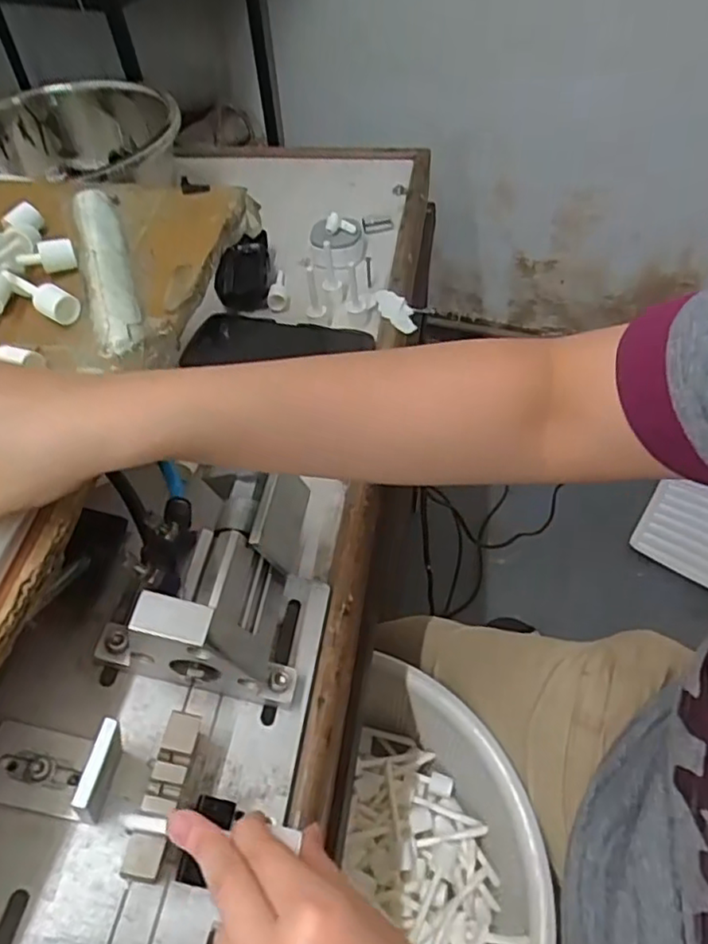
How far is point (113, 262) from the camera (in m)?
0.388
